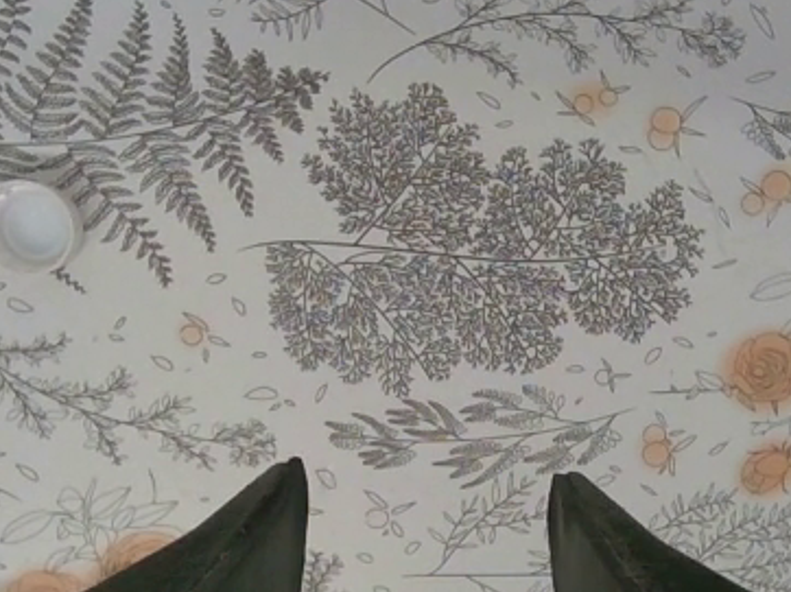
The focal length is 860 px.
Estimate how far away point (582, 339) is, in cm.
31.4
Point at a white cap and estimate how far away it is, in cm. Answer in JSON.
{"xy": [31, 226], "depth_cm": 28.3}
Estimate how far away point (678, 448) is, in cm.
32.4
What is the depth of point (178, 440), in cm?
30.7
